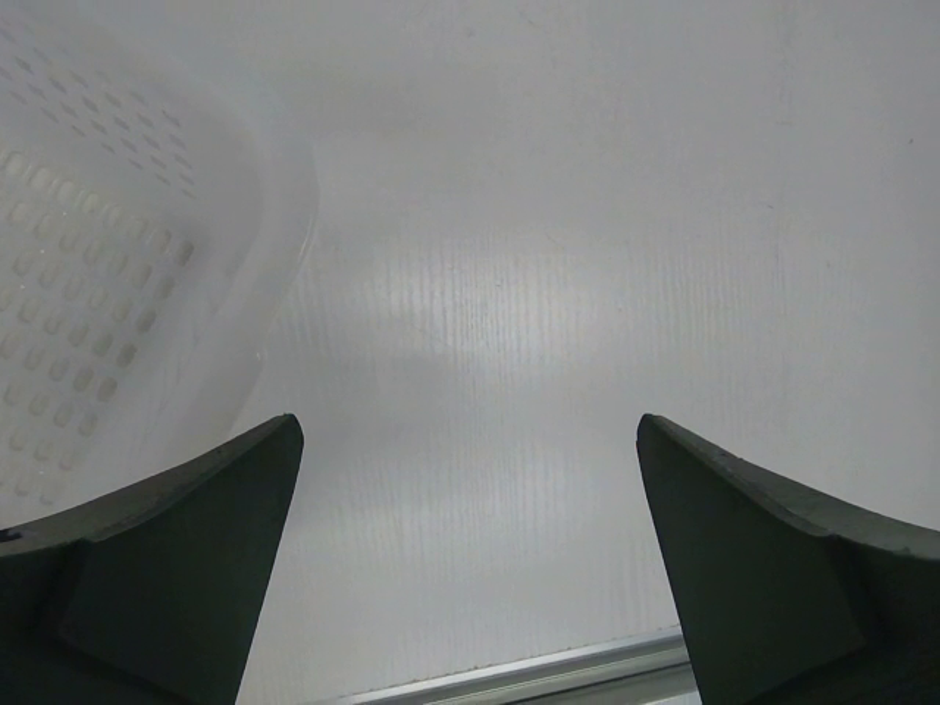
- sideways move to the white basket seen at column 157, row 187: left 5 inches
- forward gap from the fingertips along the tool axis to the white basket: 4 inches
